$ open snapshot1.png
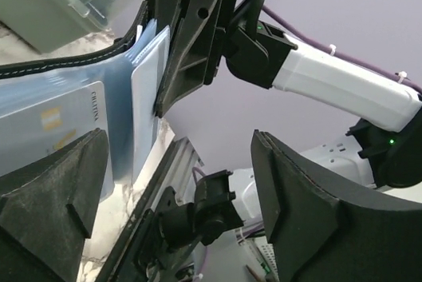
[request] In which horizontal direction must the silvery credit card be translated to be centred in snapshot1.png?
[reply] right
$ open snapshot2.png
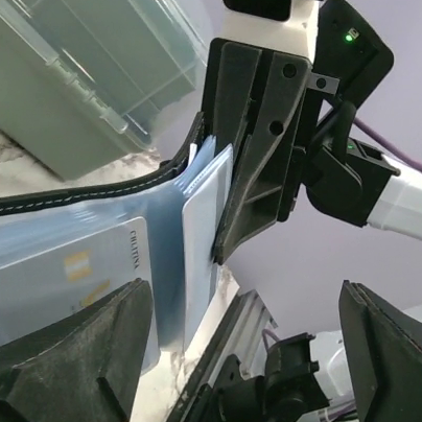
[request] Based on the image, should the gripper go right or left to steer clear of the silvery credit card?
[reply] right
